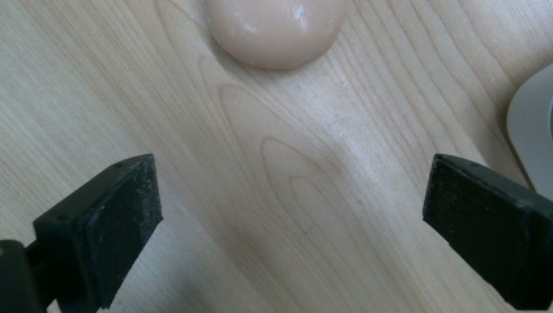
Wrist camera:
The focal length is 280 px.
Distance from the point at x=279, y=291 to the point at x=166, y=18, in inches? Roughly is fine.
~5 inches

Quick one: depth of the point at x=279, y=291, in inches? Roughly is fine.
Its depth is about 5 inches.

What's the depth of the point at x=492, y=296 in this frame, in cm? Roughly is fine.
15 centimetres.

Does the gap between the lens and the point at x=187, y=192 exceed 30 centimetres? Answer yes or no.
no

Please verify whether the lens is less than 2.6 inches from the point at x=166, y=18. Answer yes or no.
no

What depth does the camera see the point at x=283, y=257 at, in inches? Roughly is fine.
About 5 inches.

